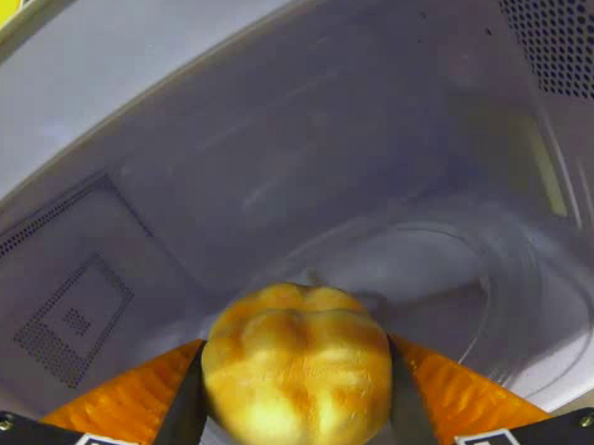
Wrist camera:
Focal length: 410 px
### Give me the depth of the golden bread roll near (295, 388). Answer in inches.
4.5 in.

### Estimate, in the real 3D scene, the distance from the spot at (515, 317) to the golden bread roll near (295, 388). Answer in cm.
11.7 cm.

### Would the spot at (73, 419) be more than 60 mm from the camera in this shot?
Yes.

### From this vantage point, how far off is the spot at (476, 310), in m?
0.187 m.

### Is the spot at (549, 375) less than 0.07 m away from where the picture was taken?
No.

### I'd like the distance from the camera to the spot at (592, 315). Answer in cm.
14.3 cm.

